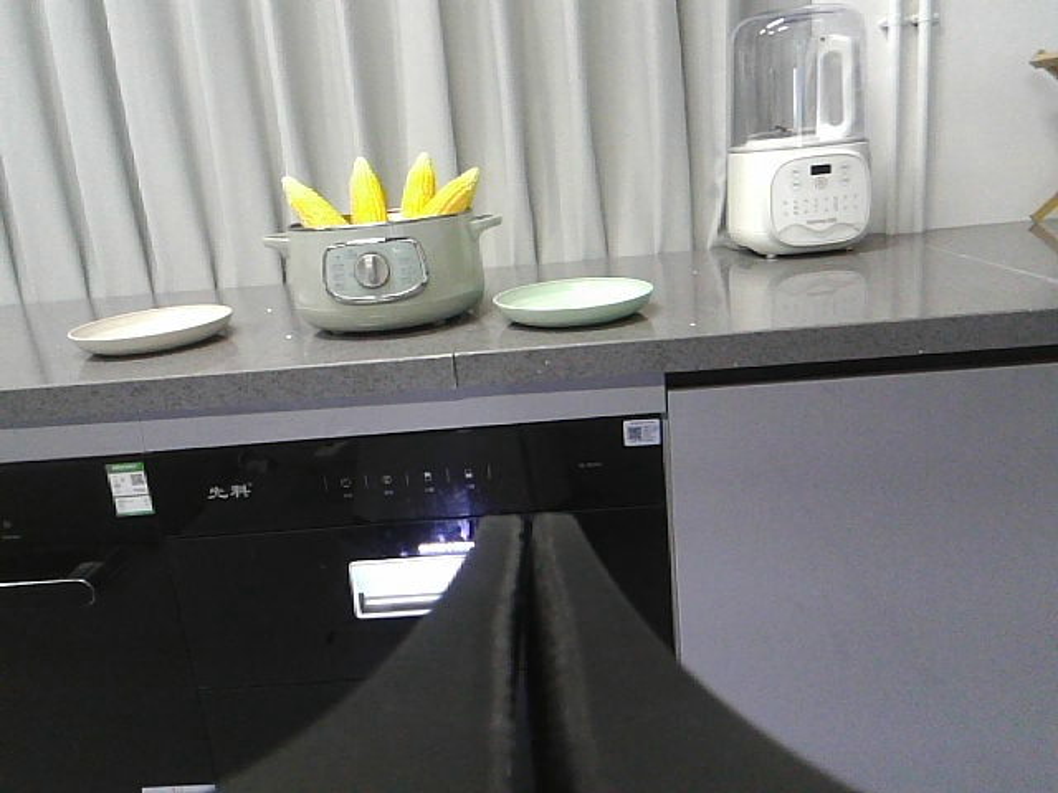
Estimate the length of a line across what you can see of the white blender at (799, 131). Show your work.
True size ≈ 21.5 cm
Edges: (731, 131), (865, 131)
Size in pixels = 865 - 731 = 134 px
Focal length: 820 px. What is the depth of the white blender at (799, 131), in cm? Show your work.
Distance from the camera = focal length * true size / size in pixels = 820 * 21.5 / 134 = 131.6 cm
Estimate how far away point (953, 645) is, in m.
0.969
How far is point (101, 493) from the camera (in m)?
0.953
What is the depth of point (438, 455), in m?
0.928
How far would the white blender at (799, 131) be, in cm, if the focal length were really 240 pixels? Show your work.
Distance from the camera = focal length * true size / size in pixels = 240 * 21.5 / 134 = 38.5 cm
